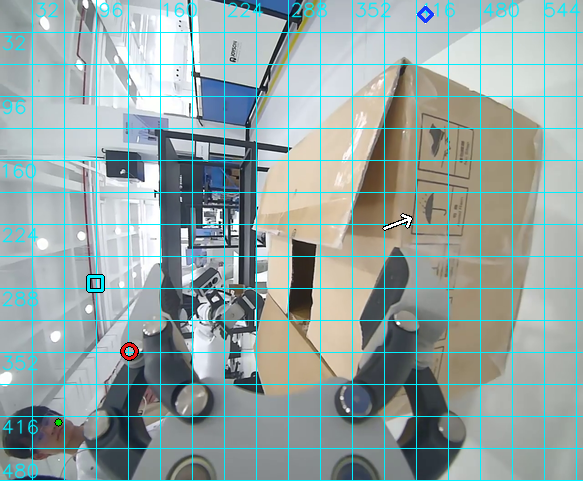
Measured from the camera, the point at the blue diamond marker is 82.4 cm away.
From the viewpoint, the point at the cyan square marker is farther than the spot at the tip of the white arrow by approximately 421.1 cm.
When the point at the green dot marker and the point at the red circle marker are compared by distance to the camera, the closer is the point at the red circle marker.
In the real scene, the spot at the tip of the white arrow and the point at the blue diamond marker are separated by 128.1 cm, point to point.
